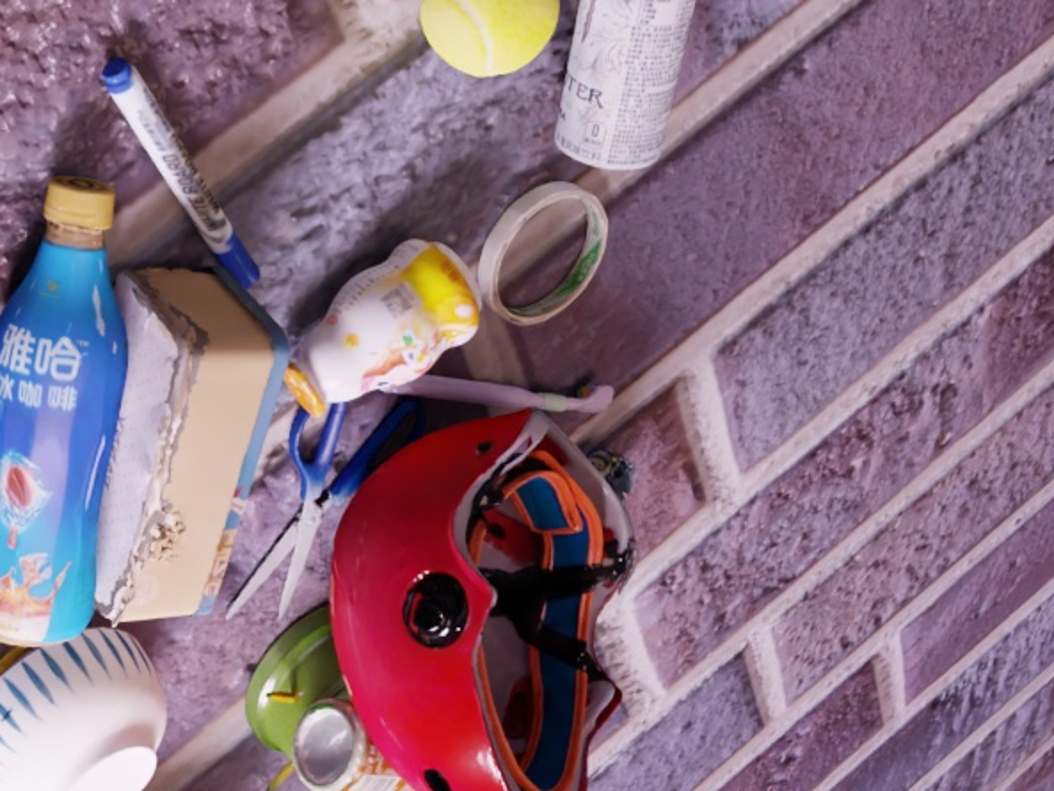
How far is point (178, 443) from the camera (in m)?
0.769
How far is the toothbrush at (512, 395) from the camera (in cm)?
97.9
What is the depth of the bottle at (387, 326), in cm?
86.1
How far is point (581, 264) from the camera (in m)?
0.929
